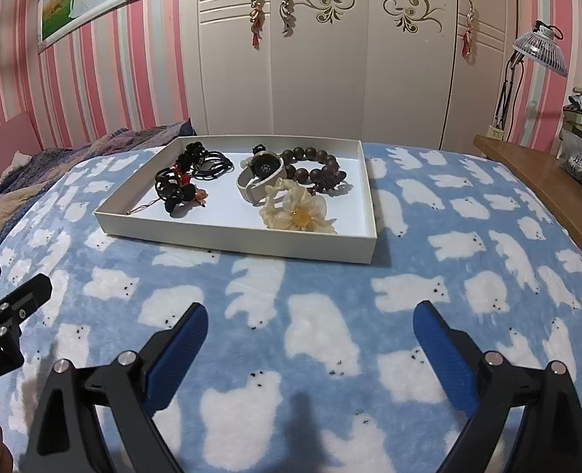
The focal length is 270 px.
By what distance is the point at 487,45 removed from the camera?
2.355ft

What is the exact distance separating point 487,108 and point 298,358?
138.8cm

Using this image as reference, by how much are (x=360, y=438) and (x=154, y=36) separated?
2096mm

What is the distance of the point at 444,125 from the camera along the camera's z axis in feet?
3.323

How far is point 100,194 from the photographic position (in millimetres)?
361

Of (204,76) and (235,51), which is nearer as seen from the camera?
(235,51)

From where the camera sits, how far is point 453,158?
425mm

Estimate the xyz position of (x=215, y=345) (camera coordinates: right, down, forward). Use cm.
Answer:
(-5.9, 8.3, 18.7)

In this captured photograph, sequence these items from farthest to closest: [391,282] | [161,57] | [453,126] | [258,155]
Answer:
[161,57], [453,126], [258,155], [391,282]

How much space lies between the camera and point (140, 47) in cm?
128.1

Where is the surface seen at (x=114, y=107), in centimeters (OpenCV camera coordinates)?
(-141.1, -98.7, 156.0)

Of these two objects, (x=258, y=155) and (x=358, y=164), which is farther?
(x=358, y=164)

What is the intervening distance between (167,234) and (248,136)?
23.7 centimetres

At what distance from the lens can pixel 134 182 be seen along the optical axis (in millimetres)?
335

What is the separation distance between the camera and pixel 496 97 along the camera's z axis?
34.32 inches

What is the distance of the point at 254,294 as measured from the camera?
0.224 m

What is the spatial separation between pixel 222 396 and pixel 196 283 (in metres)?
0.109

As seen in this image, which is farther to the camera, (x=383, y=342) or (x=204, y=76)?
(x=204, y=76)

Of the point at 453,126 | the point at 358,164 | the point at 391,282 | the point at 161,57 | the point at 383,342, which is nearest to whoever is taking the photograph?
the point at 383,342

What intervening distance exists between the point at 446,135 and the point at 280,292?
122.5 cm

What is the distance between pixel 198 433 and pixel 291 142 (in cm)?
40.5

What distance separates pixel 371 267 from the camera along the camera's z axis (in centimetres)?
24.3

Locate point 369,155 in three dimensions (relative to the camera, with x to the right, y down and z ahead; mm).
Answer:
(134, -138, 427)
